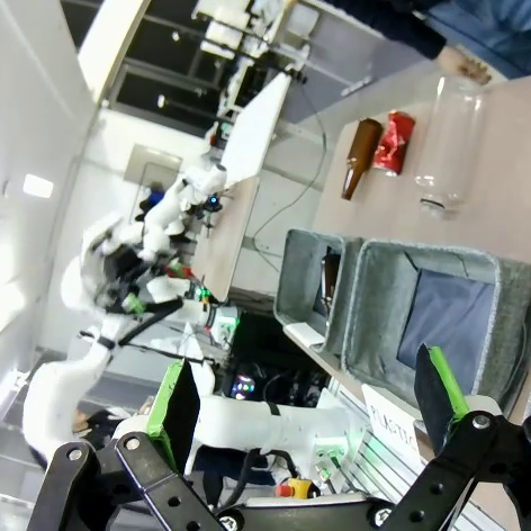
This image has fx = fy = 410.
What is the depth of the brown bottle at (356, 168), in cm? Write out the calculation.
Real size: about 19.9 cm
Opposite edges: (346, 199), (373, 119)
Size in pixels = sqrt((373 - 346)^2 + (199 - 119)^2) = 84 px
Distance = focal length * real size / size in pixels = 410 * 19.9 / 84 = 97.1 cm
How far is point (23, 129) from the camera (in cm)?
287.4
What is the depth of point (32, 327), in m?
4.438
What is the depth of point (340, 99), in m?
3.243
